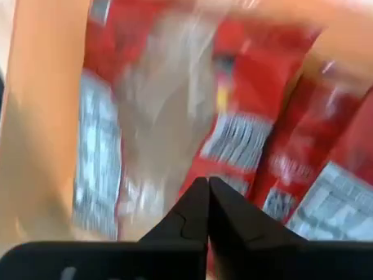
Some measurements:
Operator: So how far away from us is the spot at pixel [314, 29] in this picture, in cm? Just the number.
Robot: 11.3
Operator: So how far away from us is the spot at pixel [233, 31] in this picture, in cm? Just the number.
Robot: 11.2
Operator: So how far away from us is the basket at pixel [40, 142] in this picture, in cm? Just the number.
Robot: 16.4
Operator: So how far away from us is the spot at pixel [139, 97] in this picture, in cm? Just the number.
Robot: 12.6
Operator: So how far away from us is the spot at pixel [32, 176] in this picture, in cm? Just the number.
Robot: 16.6
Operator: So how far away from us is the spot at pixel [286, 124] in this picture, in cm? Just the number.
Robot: 13.1
